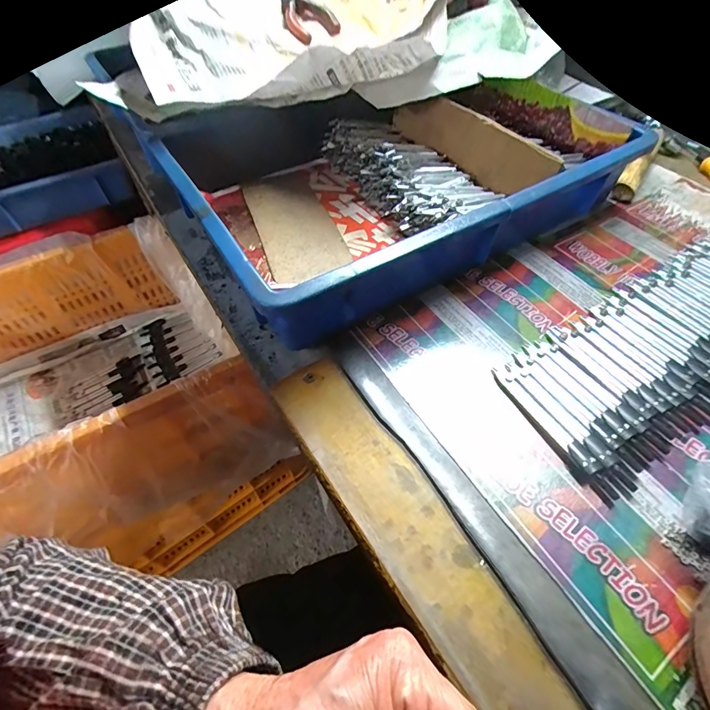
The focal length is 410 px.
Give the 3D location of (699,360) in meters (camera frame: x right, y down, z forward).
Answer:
(0.268, 0.005, 0.319)

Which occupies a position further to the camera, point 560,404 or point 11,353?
point 11,353

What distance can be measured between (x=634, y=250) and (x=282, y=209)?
36.2 cm

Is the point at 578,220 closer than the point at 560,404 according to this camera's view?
No

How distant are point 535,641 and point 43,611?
0.260 meters

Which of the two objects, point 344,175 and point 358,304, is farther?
point 344,175

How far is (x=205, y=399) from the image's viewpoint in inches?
20.02

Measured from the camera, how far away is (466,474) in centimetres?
27.2

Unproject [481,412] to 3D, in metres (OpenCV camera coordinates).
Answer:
(0.093, 0.042, 0.302)

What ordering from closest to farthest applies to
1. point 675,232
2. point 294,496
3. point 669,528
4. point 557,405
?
point 669,528
point 557,405
point 675,232
point 294,496

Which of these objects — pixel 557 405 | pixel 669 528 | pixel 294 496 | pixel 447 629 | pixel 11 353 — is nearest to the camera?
pixel 447 629

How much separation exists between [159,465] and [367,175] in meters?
0.435

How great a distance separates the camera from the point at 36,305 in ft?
2.088

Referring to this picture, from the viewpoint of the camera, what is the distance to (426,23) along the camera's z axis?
1.435 feet

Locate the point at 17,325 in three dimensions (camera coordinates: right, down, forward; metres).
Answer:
(-0.535, -0.046, 0.650)

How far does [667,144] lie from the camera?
0.506m

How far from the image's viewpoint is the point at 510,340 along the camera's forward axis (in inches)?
13.51

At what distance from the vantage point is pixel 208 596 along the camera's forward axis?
0.216m

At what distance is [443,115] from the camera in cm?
45.7

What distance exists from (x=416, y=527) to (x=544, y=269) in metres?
0.276

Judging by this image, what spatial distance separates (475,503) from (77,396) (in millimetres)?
677

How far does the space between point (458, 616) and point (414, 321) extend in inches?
8.60

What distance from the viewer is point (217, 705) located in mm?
168
